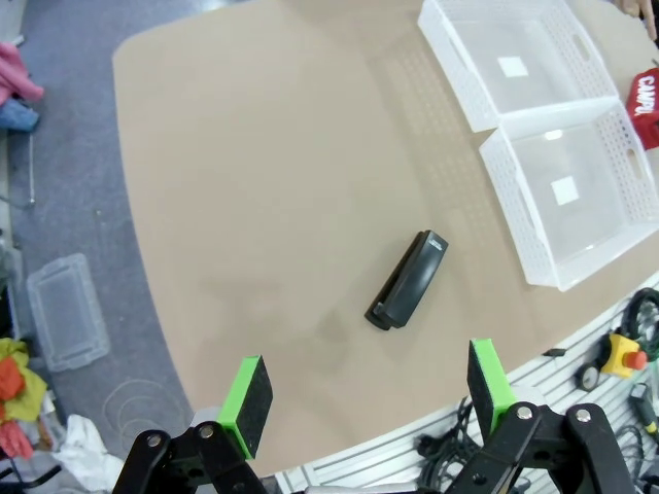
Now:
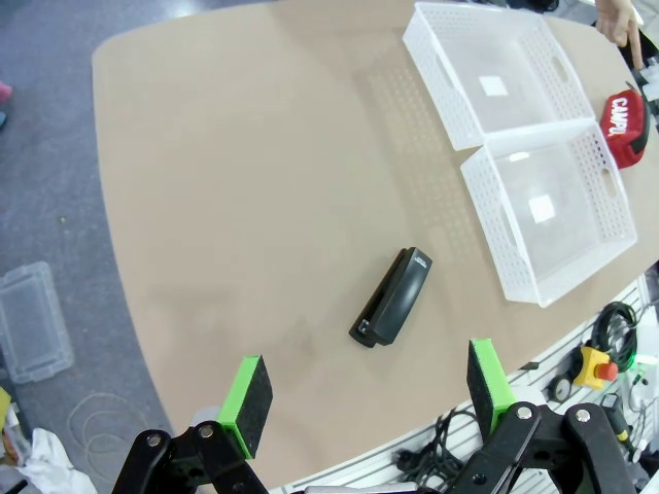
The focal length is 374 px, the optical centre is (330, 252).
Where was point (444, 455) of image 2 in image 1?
[465, 442]
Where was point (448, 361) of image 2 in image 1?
[467, 345]
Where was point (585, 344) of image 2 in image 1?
[614, 331]
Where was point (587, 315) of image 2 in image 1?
[614, 300]
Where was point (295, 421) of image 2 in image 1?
[311, 402]
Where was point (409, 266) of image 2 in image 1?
[424, 248]
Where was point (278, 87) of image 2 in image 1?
[293, 76]
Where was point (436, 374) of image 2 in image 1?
[454, 358]
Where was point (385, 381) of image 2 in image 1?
[402, 364]
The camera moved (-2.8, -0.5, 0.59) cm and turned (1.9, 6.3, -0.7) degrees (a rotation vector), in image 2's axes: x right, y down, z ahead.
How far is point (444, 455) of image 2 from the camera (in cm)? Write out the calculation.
Same point in image 1: (465, 442)
Lens distortion: too large to triangulate
Depth by eye ≈ 53.3 cm
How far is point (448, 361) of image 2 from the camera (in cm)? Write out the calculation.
Same point in image 1: (467, 345)
Lens distortion: too large to triangulate
Depth by eye ≈ 43.3 cm
